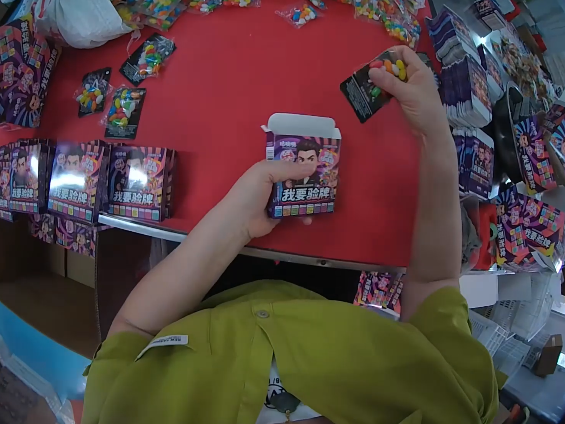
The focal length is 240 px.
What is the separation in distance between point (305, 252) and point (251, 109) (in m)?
0.232

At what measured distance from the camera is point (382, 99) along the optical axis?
248mm

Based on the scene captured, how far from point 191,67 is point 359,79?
24.8cm

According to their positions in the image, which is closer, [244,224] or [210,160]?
[244,224]

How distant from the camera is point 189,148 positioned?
1.023 ft

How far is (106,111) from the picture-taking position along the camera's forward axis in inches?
10.51

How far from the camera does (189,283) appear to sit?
24.5cm

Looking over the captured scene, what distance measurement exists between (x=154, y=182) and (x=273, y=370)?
254 millimetres

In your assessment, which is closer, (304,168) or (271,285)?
(304,168)

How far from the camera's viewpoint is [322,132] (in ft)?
0.867

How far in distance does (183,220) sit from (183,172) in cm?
6.8

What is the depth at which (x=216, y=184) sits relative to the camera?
335mm

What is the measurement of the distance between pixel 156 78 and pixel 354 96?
0.955 feet

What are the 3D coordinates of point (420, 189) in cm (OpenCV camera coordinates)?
(18.4, -2.8, 27.6)

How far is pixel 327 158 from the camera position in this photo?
27.4 centimetres

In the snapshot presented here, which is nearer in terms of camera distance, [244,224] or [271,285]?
[244,224]

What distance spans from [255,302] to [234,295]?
3.09 inches

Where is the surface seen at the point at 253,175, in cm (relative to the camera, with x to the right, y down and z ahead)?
(-2.9, -3.7, 24.0)

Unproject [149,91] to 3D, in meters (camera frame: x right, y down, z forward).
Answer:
(-0.203, -0.185, 0.288)

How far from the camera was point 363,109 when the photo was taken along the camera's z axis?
0.819 feet

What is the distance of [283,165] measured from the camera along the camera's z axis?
0.243 meters
